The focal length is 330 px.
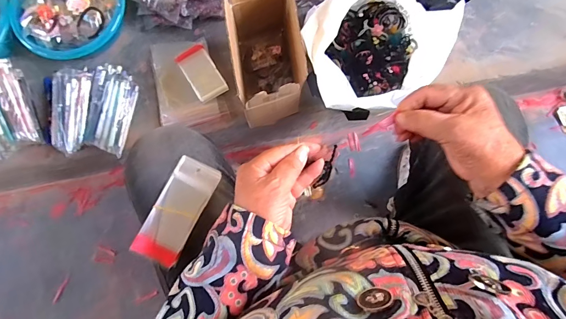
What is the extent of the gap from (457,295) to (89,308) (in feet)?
2.884

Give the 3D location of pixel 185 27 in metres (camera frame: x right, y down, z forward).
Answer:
(-0.210, -0.284, 0.717)

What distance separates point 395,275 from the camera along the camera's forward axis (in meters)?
0.252

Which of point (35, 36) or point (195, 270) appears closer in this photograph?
point (195, 270)

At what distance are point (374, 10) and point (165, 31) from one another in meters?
0.459

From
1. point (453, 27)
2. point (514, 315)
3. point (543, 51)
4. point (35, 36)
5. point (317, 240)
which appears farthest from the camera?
point (543, 51)

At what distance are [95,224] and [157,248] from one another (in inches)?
22.99

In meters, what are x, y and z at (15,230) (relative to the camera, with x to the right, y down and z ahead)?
(-0.691, 0.183, 0.862)

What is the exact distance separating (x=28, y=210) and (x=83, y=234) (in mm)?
159

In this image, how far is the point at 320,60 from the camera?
0.572 meters

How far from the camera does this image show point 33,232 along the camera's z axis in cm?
86.7

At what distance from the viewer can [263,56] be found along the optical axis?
2.235 feet

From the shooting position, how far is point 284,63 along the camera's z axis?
67.7 centimetres

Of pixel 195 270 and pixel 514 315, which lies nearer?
pixel 514 315

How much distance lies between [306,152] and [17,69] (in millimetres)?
688

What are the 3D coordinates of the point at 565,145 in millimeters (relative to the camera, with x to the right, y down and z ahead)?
(764, -38, 903)

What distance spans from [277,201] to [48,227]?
83.9 centimetres

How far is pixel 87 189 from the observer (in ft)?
2.835

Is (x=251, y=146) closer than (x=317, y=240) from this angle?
No

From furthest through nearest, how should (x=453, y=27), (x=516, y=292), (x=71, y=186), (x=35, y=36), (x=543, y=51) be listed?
(x=71, y=186) > (x=543, y=51) > (x=35, y=36) > (x=453, y=27) > (x=516, y=292)

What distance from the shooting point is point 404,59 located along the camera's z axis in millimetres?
680

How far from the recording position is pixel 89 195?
863 millimetres

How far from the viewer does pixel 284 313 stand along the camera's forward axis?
0.775ft
